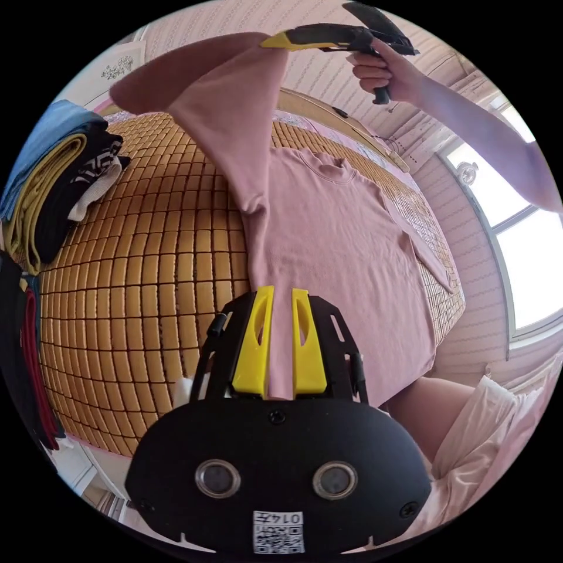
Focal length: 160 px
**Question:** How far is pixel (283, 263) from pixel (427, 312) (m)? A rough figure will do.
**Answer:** I get 0.45 m.

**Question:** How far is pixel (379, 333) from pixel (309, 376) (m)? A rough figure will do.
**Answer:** I get 0.28 m.

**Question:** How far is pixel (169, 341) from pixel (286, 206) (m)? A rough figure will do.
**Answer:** I get 0.28 m.

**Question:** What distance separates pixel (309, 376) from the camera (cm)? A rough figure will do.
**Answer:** About 6 cm from the camera.

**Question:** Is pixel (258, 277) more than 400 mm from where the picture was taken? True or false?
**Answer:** False

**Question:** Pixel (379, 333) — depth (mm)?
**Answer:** Approximately 281 mm.

